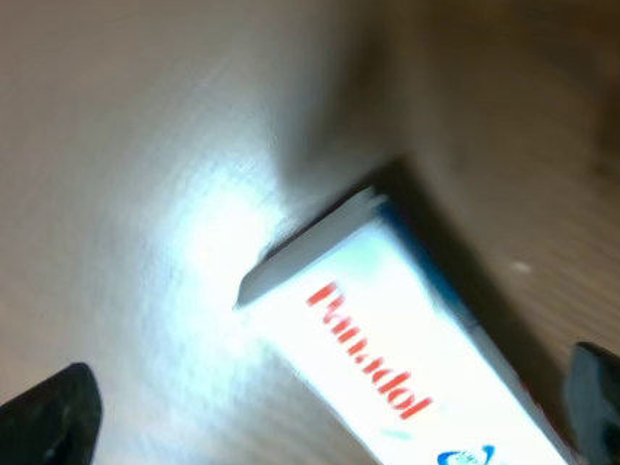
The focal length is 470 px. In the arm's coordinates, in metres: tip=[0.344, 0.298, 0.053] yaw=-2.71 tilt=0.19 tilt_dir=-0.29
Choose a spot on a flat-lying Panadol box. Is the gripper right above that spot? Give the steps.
Flat-lying Panadol box: pixel (351, 303)
Where the gripper would land: (340, 303)
Error right in the picture ~ 0.003 m
Error up in the picture ~ 0.000 m
Picture right, in the arm's axes = (cos(yaw), sin(yaw)) = (cos(-2.71), sin(-2.71)) = (-0.908, -0.418)
Picture up, in the arm's axes = (-sin(yaw), cos(yaw)) = (0.418, -0.908)
Move = error right * picture right + error up * picture up = 0.003 * (-0.908, -0.418) + 0.000 * (0.418, -0.908) = (-0.003, -0.001) m
Goal = tip + move = (0.344, 0.298) + (-0.003, -0.001) = (0.341, 0.297) m
Distance to move = sqrt((-0.003)**2 + (-0.001)**2) = 0.003 m
Lined up (within 0.02 m)? 0.003 < 0.02, so yes
